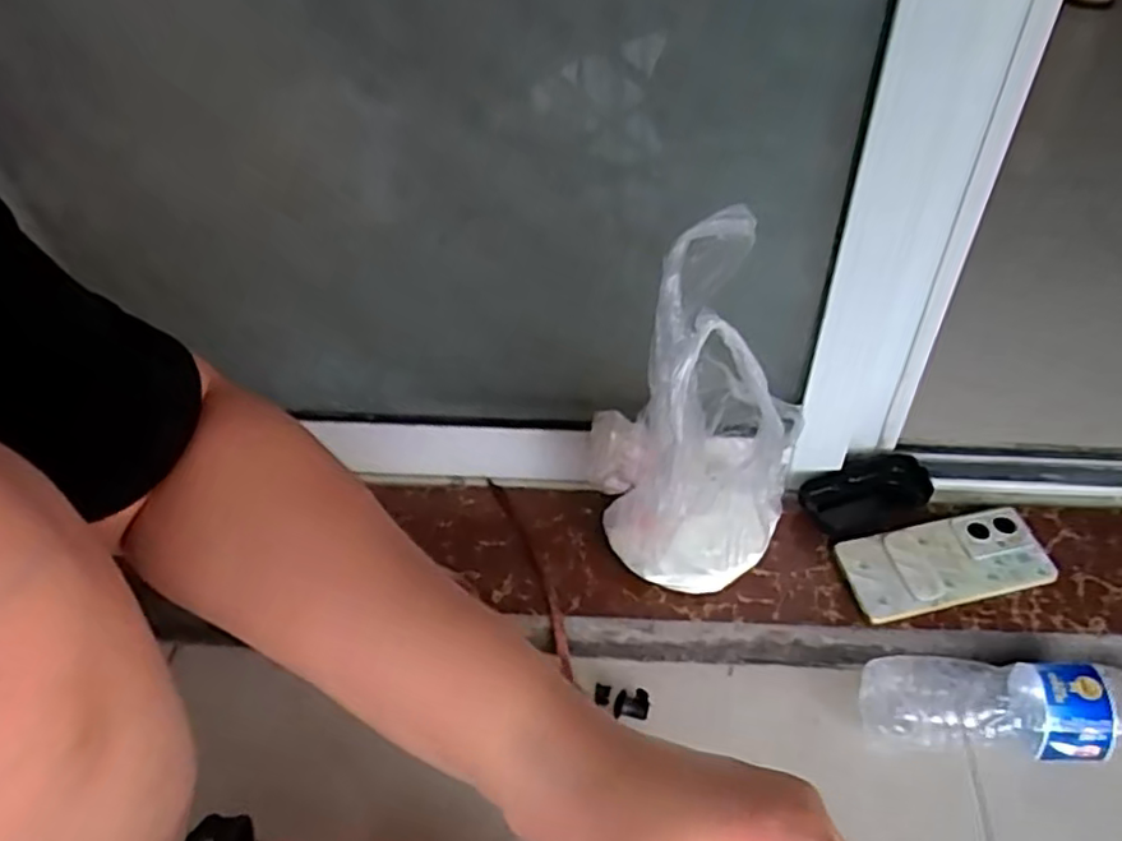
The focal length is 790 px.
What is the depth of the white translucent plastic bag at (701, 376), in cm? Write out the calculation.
Edges: (746, 207), (663, 588)
Physical size across the line of sight ~ 26.9 cm
Size in pixels = sqrt((746 - 663)**2 + (588 - 207)**2) = 390 px
Distance = focal length * physical size / size in pixels = 790 * 26.9 / 390 = 54.5 cm
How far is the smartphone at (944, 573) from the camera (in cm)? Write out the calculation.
Edges: (847, 586), (1040, 542)
Physical size across the line of sight ~ 15.6 cm
Size in pixels = sqrt((1040 - 847)**2 + (586 - 542)**2) = 198 px
Distance = focal length * physical size / size in pixels = 790 * 15.6 / 198 = 62.2 cm
